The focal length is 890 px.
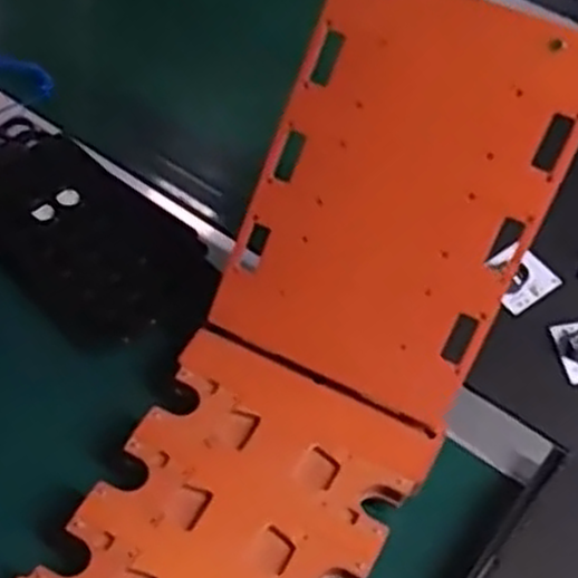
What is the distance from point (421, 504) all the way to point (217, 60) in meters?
0.73

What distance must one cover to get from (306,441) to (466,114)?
0.21 m

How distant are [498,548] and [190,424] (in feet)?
0.63

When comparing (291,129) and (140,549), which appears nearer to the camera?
(140,549)

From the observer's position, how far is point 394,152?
1.738 ft

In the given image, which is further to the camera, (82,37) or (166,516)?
(82,37)

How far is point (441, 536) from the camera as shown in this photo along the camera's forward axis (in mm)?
537

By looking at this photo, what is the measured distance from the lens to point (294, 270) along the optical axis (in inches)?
21.64

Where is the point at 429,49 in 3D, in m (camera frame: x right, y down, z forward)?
(0.077, -0.132, 0.514)

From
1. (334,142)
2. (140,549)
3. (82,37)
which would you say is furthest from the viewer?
(82,37)

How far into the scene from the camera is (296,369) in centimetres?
56.2

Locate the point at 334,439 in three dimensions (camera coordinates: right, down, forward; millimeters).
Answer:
(27, 91, 544)

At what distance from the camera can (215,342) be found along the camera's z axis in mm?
571

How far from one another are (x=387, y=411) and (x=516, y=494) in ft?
0.31

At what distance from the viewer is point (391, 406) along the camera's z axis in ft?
1.80

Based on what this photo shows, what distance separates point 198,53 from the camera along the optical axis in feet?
3.66

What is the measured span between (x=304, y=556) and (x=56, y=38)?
0.80 metres

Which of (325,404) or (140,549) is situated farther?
(325,404)

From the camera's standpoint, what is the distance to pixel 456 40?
509 mm

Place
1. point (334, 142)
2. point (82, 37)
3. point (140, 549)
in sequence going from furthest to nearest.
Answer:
point (82, 37), point (334, 142), point (140, 549)

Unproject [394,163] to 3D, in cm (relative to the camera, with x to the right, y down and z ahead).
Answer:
(6.0, -7.2, 53.0)

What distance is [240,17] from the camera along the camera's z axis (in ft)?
3.59

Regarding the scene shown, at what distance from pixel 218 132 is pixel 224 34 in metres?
0.12
